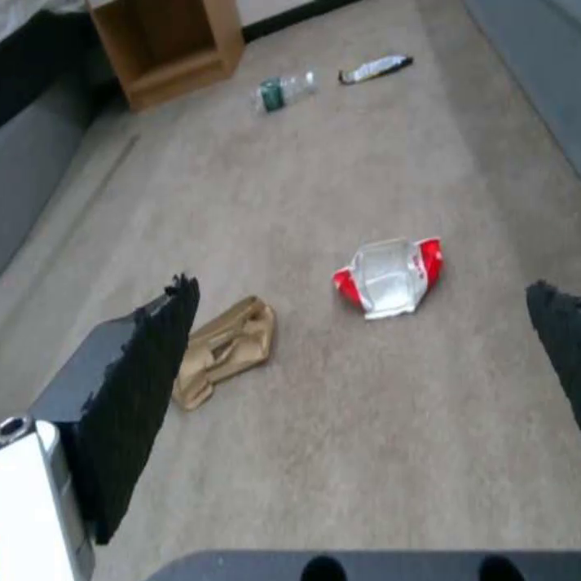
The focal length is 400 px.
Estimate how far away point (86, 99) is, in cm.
156.6
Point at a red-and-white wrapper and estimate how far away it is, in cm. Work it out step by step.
Pixel: (386, 279)
Endpoints: (336, 287), (439, 270)
Span in the image = sqrt((439 - 336)^2 + (287 - 270)^2) = 104 px
Physical span ≈ 14.6 cm
Depth = focal length * physical span / span in the image = 400 * 14.6 / 104 = 56.2 cm
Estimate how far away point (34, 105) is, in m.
1.19
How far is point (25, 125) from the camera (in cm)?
113.0
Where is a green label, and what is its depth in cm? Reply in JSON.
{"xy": [272, 96], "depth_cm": 109.7}
